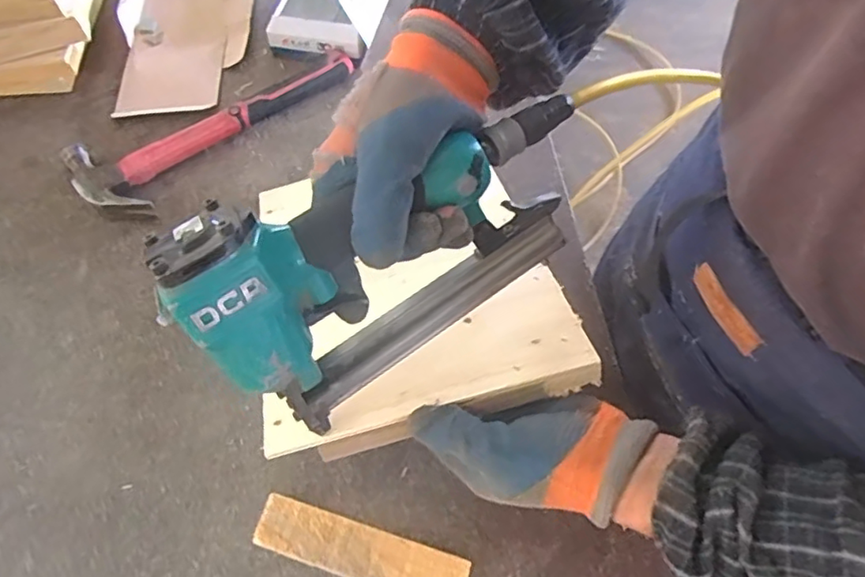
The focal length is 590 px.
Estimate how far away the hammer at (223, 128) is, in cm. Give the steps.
Edge pixels: (66, 169), (355, 68)
True span parallel to the image plane ≈ 34.3 cm
Apparent span = √((355 − 66)² + (169 − 68)²) = 306 px
Distance = focal length × true span / apparent span = 590 × 34.3 / 306 = 66.1 cm
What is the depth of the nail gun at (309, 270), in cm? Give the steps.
Edge pixels: (160, 319), (560, 197)
True span parallel to the image plane ≈ 26.5 cm
Apparent span = √((560 − 160)² + (319 − 197)²) = 418 px
Distance = focal length × true span / apparent span = 590 × 26.5 / 418 = 37.4 cm
